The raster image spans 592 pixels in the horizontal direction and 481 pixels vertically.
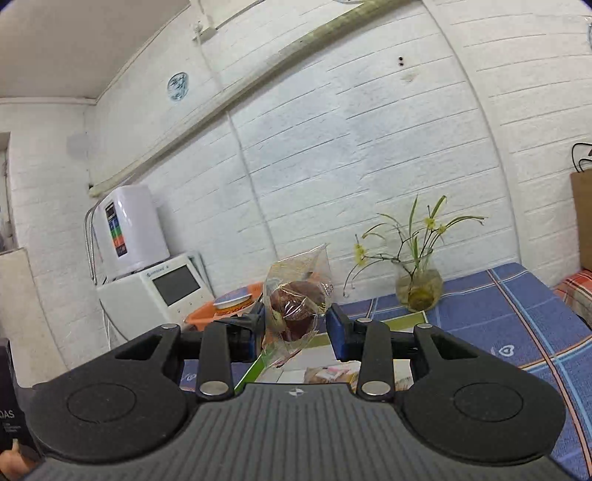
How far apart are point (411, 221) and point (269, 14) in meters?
0.77

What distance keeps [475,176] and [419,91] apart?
252 millimetres

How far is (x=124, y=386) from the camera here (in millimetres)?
48

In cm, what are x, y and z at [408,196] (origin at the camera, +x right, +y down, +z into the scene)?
(27.6, -11.0, 64.2)

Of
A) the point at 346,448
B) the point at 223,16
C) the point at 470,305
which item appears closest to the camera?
the point at 346,448

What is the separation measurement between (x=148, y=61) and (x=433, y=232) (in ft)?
4.08

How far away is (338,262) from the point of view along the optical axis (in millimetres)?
750

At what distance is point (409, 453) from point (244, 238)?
84.0cm

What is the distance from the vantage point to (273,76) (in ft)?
2.30

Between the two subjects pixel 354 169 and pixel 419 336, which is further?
pixel 354 169

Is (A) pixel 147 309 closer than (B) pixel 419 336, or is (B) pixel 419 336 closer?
(B) pixel 419 336

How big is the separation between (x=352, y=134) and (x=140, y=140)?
852mm

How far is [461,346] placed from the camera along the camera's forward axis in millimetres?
68

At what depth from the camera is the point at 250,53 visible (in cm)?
70.8

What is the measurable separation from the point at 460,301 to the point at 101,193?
54.95 inches

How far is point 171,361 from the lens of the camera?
0.228ft

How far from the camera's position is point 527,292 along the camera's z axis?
396 millimetres

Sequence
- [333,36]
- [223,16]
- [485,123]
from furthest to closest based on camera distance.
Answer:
[223,16] > [333,36] > [485,123]

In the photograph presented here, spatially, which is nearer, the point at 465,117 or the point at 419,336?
the point at 419,336

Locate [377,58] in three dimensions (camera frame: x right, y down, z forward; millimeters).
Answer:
(211, -475, 585)

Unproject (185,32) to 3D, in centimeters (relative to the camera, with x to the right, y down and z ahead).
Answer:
(-43.3, -81.1, 78.0)

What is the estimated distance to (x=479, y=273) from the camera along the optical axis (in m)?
0.59

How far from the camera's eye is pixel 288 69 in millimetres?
681
